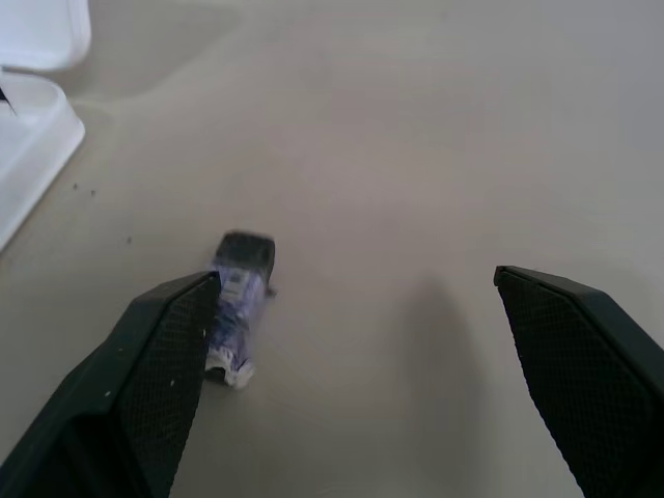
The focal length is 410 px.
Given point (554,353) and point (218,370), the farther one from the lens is point (218,370).
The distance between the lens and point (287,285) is 12 centimetres.
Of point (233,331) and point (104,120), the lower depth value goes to point (233,331).
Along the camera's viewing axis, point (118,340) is 6 centimetres out.
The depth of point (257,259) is 11 centimetres.
